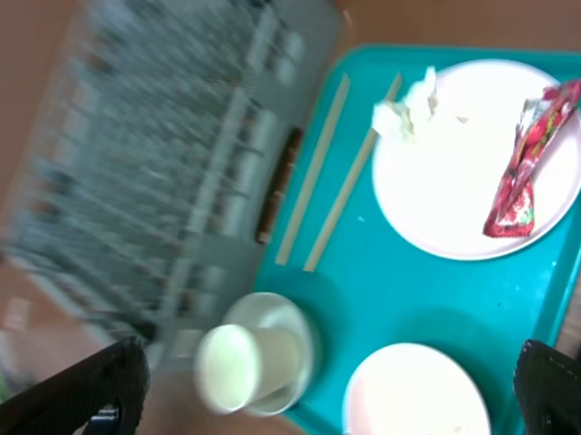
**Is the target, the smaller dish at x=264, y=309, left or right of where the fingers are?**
left

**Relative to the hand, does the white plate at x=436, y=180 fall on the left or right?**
right

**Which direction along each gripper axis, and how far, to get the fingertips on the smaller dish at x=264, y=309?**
left: 0.074 m, then down: 0.207 m, then forward: 0.283 m

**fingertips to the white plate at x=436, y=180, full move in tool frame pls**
right: 0.102 m, then down: 0.056 m, then forward: 0.290 m

